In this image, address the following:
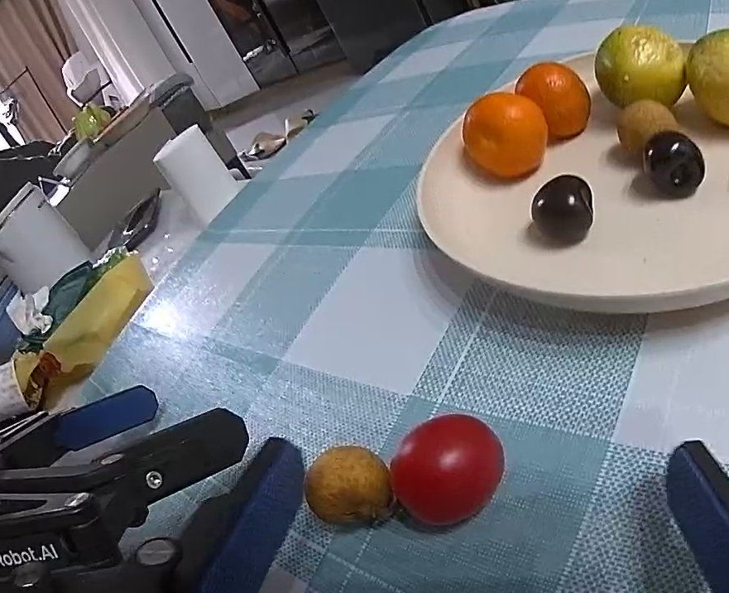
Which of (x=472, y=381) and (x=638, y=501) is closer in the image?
(x=638, y=501)

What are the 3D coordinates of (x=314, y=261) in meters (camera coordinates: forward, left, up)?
(0.290, 0.029, 0.020)

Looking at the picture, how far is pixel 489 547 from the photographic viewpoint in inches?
5.14

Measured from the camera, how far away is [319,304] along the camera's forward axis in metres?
0.256

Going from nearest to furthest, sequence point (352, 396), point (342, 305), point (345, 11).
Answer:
point (352, 396) → point (342, 305) → point (345, 11)

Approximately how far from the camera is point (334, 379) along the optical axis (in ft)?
0.698

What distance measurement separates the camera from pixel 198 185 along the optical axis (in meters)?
0.646

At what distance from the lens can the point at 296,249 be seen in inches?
12.22

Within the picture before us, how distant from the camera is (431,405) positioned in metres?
0.178

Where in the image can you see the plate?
(635,285)

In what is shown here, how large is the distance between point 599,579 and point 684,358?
0.075 meters

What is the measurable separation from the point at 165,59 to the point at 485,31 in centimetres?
334.2

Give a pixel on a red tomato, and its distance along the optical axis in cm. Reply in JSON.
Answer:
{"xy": [447, 469], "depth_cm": 12.8}

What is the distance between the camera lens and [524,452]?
0.146m

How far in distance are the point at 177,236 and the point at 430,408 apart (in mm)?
662

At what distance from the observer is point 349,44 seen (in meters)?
2.293

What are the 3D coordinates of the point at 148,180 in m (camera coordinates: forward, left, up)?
(1.199, 0.566, 0.290)

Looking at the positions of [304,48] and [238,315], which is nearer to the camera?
[238,315]

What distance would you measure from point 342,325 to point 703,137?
0.641 feet
